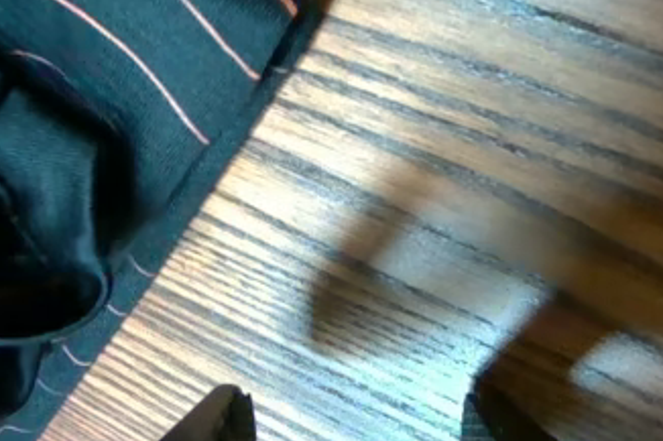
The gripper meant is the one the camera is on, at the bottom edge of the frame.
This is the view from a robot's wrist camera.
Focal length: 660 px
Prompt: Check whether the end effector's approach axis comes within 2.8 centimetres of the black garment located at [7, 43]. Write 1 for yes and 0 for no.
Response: 0

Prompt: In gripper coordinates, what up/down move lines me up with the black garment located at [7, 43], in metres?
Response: For the arm to point straight at the black garment located at [7, 43], its up/down shift in the end effector's frame is 0.051 metres up.

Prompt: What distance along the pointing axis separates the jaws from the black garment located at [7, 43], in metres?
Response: The fingertips would draw level with the black garment located at [7, 43] after a forward move of 0.018 metres.

